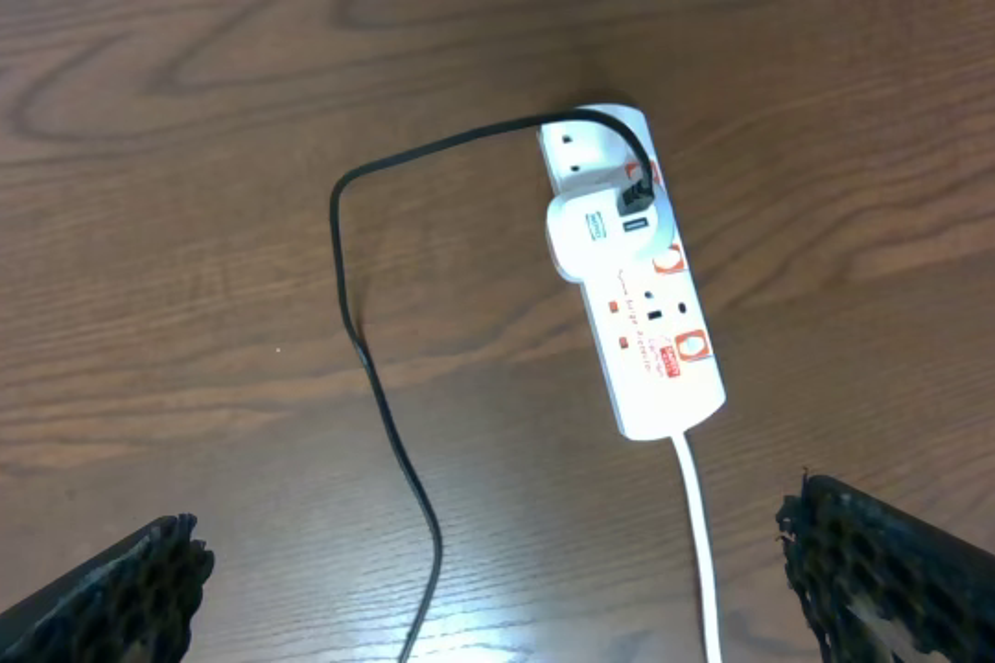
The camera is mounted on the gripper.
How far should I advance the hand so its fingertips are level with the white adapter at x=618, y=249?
Along the tool axis, the white adapter at x=618, y=249 sits beyond the tool tip by 24.7 cm.

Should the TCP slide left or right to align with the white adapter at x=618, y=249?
Measured against the claw, the white adapter at x=618, y=249 lies right.

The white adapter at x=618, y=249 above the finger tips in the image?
Yes.

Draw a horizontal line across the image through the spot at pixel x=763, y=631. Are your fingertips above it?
Yes.

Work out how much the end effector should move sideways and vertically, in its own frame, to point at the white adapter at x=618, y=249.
Aligning the claw with the white adapter at x=618, y=249 in the gripper's own frame takes 7.9 cm to the right and 2.6 cm down.

